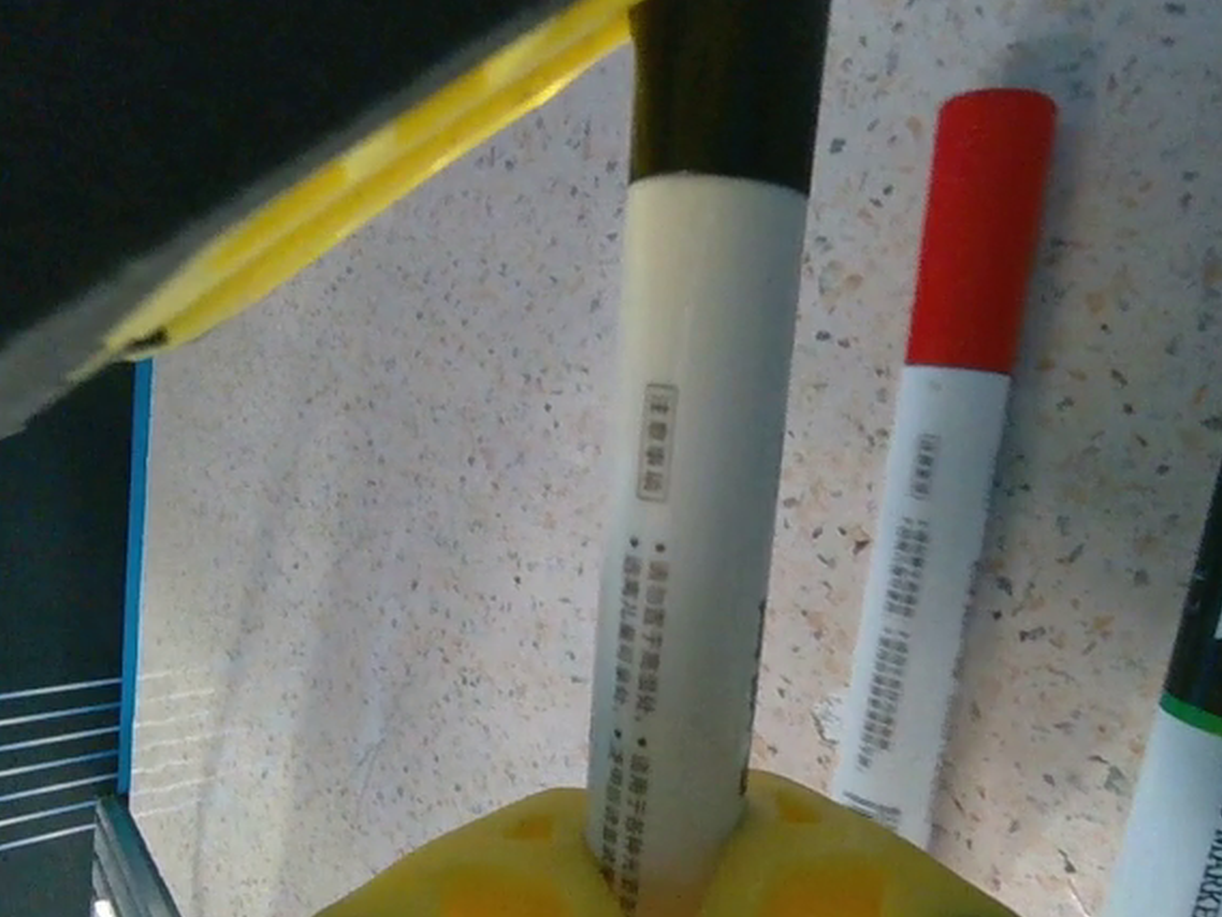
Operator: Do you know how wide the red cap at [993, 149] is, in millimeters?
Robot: About 15 millimeters across.
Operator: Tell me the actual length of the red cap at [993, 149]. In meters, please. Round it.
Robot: Roughly 0.04 meters.
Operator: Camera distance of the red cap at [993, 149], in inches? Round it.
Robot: It's roughly 5 inches from the lens.
